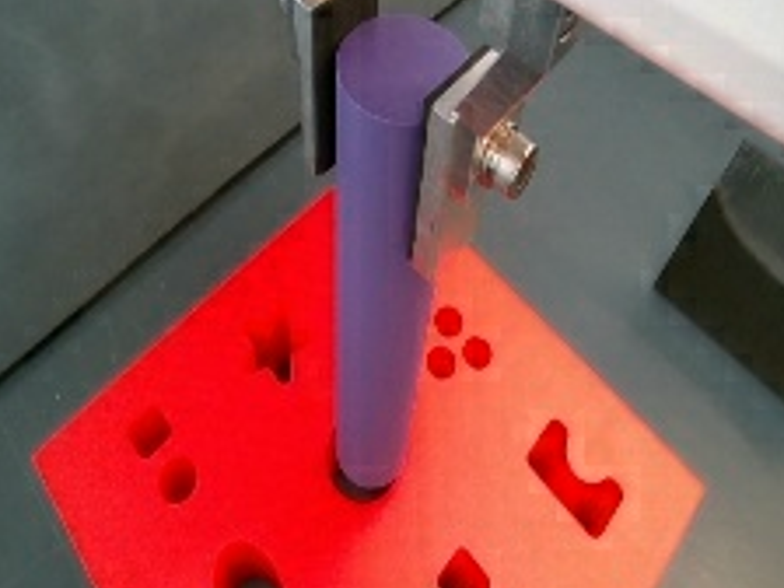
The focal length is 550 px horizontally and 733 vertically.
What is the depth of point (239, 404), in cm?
27.3
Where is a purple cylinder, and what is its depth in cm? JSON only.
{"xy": [390, 64], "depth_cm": 13.1}
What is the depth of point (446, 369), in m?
0.295
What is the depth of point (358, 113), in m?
0.126
